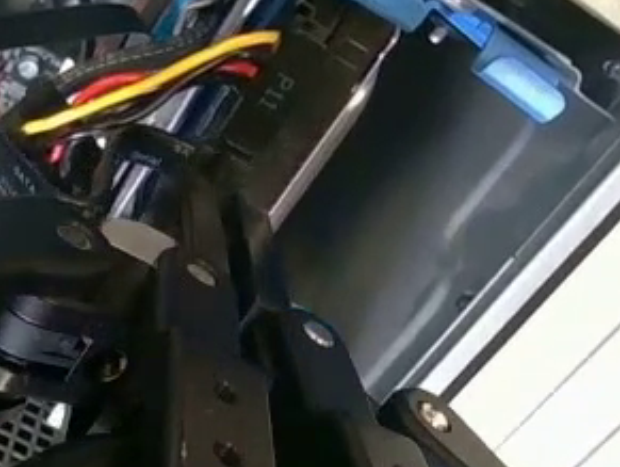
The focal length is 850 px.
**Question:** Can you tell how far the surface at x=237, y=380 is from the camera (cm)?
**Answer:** roughly 9.5 cm

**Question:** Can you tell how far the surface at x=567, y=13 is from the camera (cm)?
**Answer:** roughly 15.5 cm

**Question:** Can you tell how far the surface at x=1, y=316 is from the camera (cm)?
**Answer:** roughly 9.8 cm

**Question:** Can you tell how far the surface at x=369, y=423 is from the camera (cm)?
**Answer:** roughly 10.1 cm

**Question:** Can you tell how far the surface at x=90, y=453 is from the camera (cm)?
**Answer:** roughly 8.3 cm

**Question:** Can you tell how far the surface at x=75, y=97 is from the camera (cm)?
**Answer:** roughly 14.5 cm

